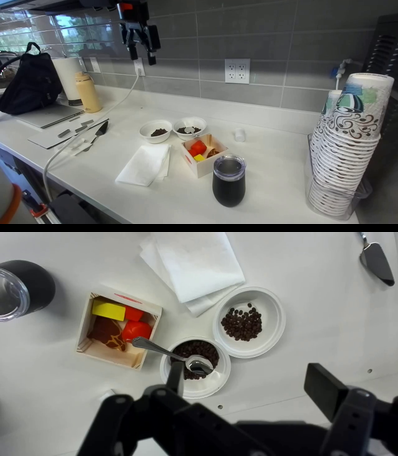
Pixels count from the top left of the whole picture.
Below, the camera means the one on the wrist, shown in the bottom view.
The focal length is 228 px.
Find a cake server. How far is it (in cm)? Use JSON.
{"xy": [378, 263], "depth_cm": 50.2}
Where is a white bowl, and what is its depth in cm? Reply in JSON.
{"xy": [205, 389], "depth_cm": 55.2}
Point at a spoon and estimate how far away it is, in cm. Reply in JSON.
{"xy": [199, 364], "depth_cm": 51.9}
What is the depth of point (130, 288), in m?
0.46
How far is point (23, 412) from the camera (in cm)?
55.1
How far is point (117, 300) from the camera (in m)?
0.41
